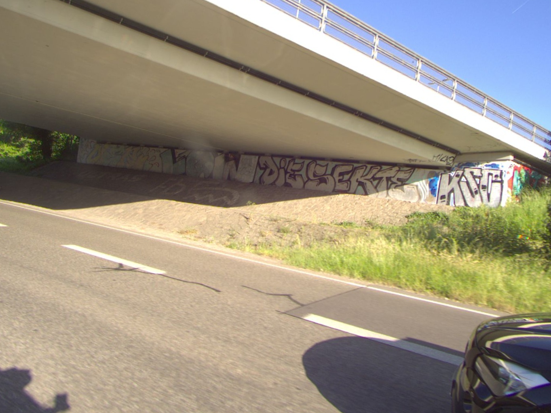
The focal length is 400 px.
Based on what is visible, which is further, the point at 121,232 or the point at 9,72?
the point at 9,72

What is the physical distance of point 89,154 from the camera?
3571 centimetres

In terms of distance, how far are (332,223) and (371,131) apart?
15.4ft

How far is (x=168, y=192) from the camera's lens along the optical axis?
2603 cm

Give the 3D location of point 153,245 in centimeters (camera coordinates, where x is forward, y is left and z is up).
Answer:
(1072, 321, -100)

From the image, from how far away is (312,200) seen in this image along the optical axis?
2144 centimetres

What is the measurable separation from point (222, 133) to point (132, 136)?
31.5 ft

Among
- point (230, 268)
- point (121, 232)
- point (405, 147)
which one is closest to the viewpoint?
point (230, 268)

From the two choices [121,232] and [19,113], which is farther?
[19,113]

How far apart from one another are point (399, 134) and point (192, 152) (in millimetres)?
16548

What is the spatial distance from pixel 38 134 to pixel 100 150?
880 cm

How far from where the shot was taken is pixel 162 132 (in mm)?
23975

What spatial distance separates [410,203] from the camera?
63.0 ft

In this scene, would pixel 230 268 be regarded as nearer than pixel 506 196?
Yes

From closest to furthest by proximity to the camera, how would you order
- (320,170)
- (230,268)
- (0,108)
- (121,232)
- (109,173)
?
(230,268)
(121,232)
(320,170)
(0,108)
(109,173)

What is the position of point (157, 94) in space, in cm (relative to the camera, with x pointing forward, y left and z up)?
(1524, 440, 406)

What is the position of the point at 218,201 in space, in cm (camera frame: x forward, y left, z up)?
(2349, 327, 30)

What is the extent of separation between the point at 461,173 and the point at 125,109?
1649 centimetres

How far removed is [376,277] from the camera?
917 centimetres

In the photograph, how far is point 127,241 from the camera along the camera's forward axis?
1093cm

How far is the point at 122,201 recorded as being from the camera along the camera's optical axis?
21.3 m

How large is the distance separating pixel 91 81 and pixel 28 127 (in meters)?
25.6

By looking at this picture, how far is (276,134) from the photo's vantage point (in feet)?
62.0
